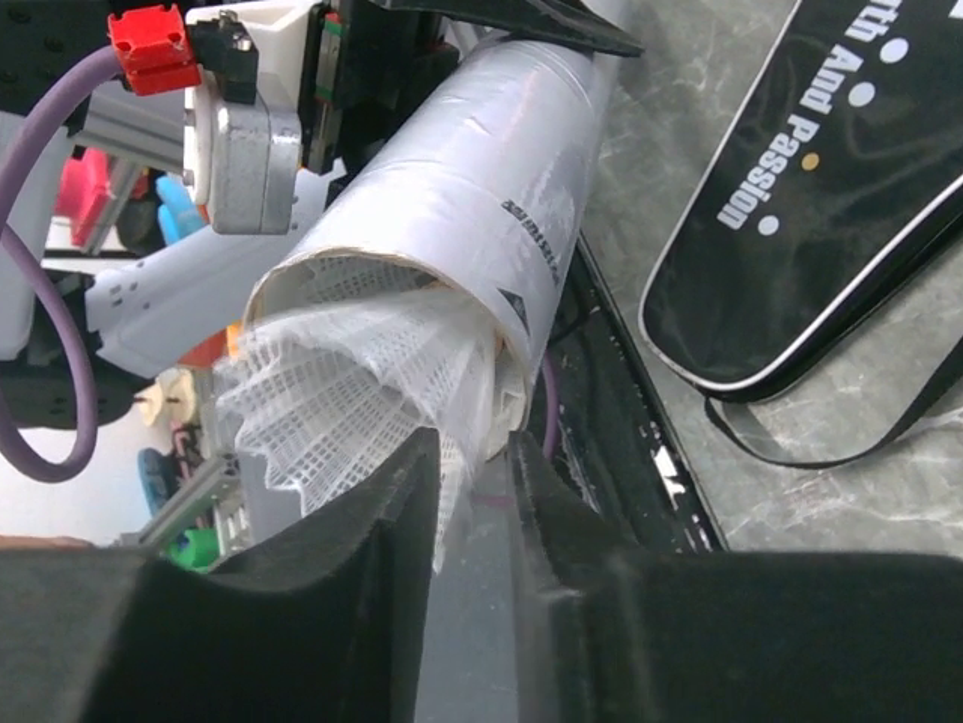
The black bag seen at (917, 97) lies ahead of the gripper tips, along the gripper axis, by 22.1 centimetres.
